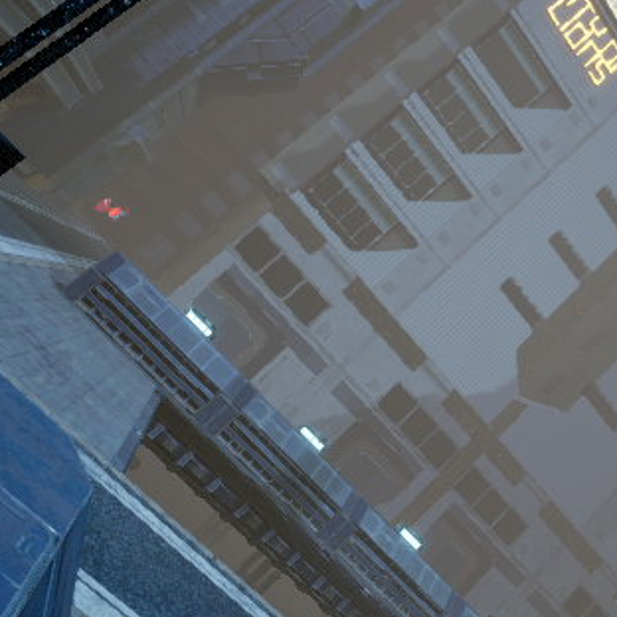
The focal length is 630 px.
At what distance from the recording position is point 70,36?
413 cm

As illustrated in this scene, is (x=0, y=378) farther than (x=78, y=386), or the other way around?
(x=78, y=386)

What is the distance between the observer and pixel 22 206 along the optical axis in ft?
99.4

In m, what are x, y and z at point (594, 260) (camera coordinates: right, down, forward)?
(24.81, -4.22, 51.48)

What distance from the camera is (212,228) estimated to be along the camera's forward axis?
65.5 meters

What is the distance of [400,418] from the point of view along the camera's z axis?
49625mm

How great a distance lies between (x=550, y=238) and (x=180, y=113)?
30052mm

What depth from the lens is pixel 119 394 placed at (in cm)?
1647

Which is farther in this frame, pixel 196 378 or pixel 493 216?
pixel 493 216

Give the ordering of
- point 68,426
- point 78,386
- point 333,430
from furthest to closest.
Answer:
point 333,430 → point 78,386 → point 68,426

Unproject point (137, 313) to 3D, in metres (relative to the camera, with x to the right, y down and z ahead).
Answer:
(-5.19, 0.24, 21.75)

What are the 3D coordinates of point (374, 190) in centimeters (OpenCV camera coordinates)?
(542, -893, 4915)

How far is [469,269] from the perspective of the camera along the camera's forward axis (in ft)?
164

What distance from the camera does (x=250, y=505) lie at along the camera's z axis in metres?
23.4

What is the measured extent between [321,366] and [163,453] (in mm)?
26620

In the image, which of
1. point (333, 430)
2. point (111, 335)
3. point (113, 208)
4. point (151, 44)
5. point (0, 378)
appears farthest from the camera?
point (113, 208)

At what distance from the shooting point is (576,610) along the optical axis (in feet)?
172

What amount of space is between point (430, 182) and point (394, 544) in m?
33.3

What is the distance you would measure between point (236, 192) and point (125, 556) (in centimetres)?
5485

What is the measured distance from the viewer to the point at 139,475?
5842 cm

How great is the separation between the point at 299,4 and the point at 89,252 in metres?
20.6

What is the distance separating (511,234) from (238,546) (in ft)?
133

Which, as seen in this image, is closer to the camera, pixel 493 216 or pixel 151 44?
pixel 151 44
